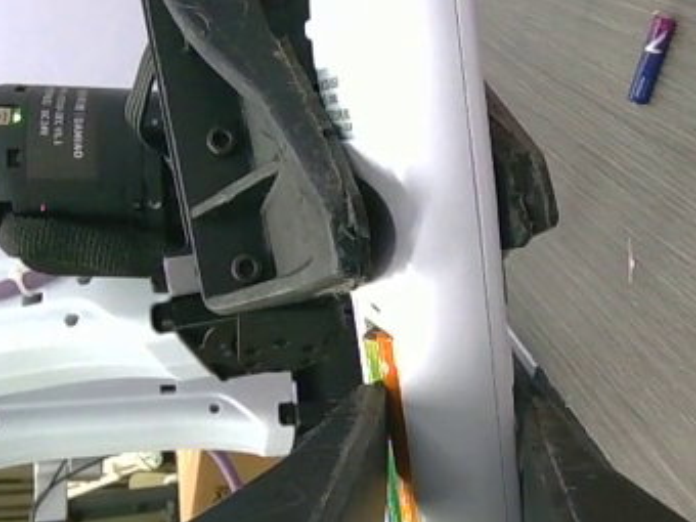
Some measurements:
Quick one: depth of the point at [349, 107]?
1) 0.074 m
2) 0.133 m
2) 0.133 m
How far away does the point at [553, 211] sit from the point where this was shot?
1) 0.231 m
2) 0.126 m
2) 0.126 m
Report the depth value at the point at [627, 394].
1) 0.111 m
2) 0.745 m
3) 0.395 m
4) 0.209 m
3) 0.395 m
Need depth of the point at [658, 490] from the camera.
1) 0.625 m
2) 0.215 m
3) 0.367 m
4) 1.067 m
3) 0.367 m
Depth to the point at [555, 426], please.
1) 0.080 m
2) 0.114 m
2) 0.114 m
